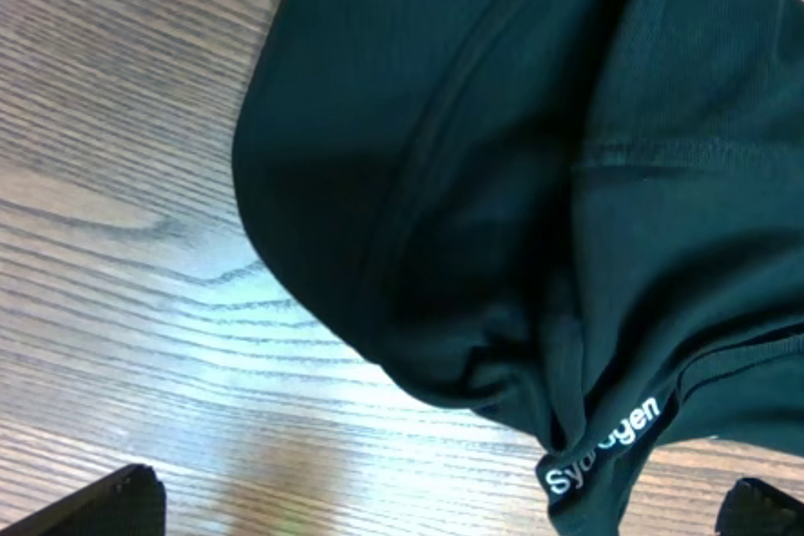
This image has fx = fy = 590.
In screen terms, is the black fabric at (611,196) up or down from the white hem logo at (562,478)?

Up.

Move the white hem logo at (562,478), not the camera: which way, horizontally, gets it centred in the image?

Left.

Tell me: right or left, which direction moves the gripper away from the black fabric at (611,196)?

Left.

